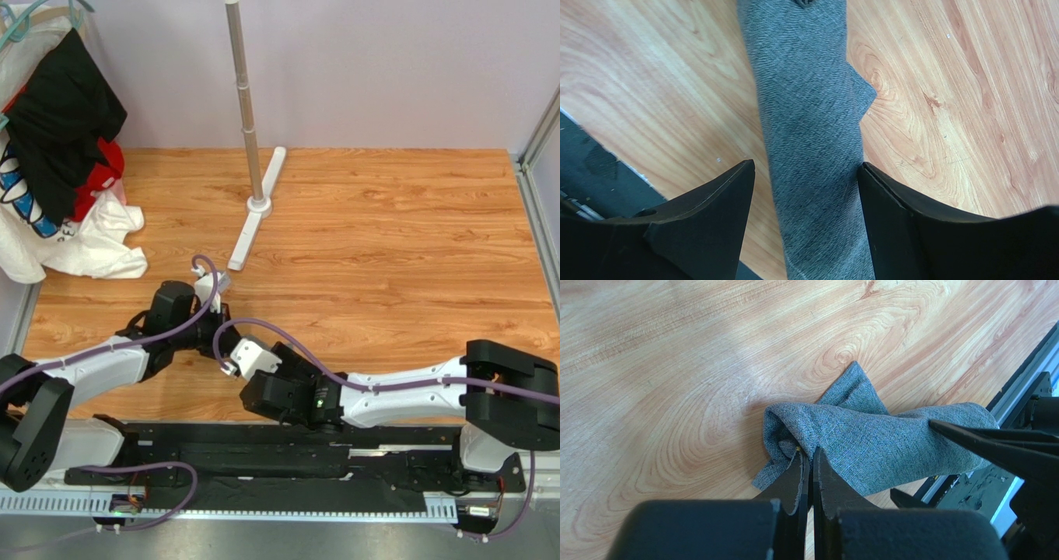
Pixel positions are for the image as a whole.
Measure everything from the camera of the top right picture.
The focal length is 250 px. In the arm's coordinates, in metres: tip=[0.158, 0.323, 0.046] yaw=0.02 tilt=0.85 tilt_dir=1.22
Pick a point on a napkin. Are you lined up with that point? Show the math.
Napkin: at (811, 134)
Spot straight below the gripper: (805, 168)
Error right in the image ~ -0.002 m
Error up in the image ~ 0.021 m
Image right, in the arm's axes = (cos(yaw), sin(yaw)) = (cos(0.02), sin(0.02)) = (1.000, 0.020)
Image up, in the arm's axes = (-sin(yaw), cos(yaw)) = (-0.020, 1.000)
Move = error right * image right + error up * image up = -0.002 * (1.000, 0.020) + 0.021 * (-0.020, 1.000) = (-0.002, 0.021) m
Target = tip + move = (0.158, 0.323) + (-0.002, 0.021) = (0.156, 0.344) m
Length of the move = sqrt((-0.002)**2 + 0.021**2) = 0.021 m
Lined up (within 0.02 m)? 0.021 >= 0.02, so no
